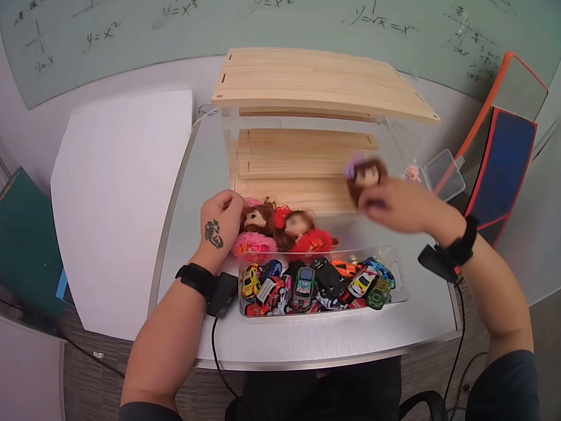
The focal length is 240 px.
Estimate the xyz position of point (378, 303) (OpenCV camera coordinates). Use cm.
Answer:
(13.7, 12.9, 30.1)

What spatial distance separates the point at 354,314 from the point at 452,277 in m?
0.173

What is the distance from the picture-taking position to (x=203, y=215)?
0.380 metres

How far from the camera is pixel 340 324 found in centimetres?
35.9

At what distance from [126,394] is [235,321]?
21.6 centimetres

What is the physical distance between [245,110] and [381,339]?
1.628 ft

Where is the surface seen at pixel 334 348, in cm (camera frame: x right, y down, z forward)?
(8.8, 22.0, 33.7)

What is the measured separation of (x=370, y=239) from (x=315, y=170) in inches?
7.16

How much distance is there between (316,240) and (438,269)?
0.657 ft

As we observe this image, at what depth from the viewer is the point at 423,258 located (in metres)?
0.308

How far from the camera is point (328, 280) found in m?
0.345

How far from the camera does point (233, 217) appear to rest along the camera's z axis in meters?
0.378

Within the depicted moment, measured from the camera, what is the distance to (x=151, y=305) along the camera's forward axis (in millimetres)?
348

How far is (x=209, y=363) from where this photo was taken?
331 millimetres

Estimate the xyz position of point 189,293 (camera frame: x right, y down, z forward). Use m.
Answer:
(-0.133, 0.121, 0.320)

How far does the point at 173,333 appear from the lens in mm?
278

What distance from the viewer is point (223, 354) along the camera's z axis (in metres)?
0.335

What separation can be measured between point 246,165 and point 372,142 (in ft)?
0.924
